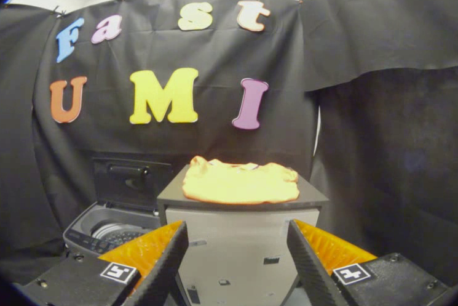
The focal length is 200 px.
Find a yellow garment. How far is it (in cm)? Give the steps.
Location: (219, 182)
Edges: (184, 177), (297, 188)
Apparent span = √((297 - 184)² + (188 - 177)²) = 114 px
True span ≈ 26.8 cm
Distance = focal length · true span / apparent span = 200 · 26.8 / 114 = 47.0 cm
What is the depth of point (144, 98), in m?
0.898
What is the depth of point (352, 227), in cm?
72.0
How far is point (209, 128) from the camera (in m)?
0.985
